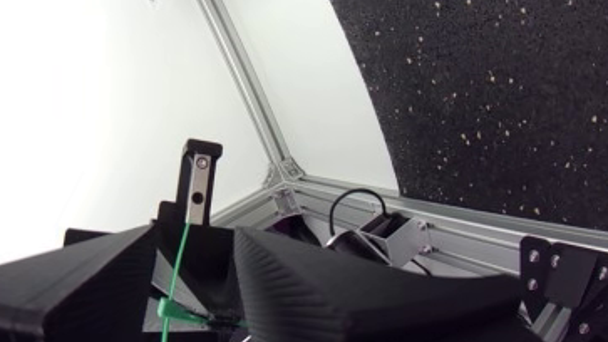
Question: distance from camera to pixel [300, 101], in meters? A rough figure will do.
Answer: Roughly 0.71 meters.

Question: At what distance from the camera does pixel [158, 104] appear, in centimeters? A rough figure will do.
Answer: 74 centimeters.

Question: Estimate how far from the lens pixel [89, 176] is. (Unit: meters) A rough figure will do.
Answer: 0.68 meters or so.

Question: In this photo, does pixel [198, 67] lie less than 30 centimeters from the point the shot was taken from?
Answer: No

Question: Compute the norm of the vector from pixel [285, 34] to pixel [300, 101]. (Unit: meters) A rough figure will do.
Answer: Around 0.13 meters, point to point.

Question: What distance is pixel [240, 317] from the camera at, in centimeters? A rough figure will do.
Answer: Estimated at 12 centimeters.

